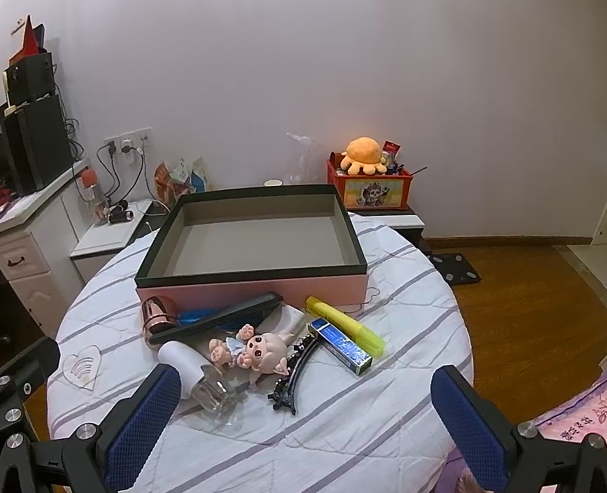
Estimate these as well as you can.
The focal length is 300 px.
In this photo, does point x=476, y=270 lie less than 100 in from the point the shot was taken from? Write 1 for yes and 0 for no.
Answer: 1
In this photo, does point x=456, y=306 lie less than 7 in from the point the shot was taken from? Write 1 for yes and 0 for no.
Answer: 0
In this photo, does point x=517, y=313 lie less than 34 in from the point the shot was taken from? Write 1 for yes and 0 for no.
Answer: 0
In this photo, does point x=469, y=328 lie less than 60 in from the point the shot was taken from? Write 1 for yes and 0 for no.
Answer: 1
